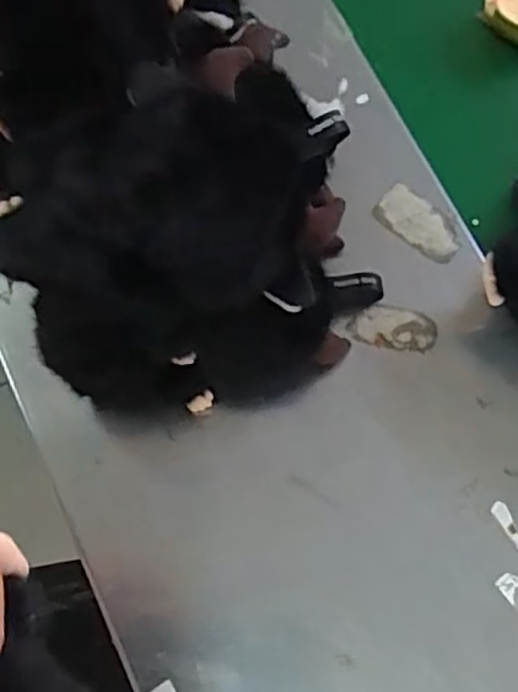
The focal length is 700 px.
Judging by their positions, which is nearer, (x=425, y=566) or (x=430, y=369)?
(x=425, y=566)

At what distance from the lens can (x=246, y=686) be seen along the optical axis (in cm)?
28.2

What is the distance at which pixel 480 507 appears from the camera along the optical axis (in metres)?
0.307

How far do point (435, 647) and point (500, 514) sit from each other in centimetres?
6.8

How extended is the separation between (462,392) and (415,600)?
0.338ft

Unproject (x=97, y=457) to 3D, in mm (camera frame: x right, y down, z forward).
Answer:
(-73, 52, 321)

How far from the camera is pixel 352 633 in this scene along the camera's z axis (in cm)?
28.6

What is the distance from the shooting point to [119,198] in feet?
0.879

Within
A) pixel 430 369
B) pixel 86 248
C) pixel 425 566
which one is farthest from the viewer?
pixel 430 369

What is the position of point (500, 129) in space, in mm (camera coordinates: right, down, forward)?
(161, -140, 480)

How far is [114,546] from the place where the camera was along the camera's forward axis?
0.305 m

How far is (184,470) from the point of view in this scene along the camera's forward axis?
1.050 ft

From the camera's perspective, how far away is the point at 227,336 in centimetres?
30.7

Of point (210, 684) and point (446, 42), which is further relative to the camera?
point (446, 42)

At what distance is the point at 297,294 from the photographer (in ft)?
0.975

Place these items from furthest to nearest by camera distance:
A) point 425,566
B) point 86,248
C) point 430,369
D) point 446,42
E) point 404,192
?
point 446,42 > point 404,192 > point 430,369 > point 425,566 > point 86,248

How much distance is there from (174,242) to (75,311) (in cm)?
4.6

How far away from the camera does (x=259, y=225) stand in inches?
11.13

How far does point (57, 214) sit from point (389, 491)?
0.178m

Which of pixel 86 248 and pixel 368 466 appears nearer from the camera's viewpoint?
pixel 86 248

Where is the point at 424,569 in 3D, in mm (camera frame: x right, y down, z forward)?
(74, 100, 294)

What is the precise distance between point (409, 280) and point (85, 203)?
0.538 ft

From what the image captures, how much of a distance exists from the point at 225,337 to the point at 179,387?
0.109 feet
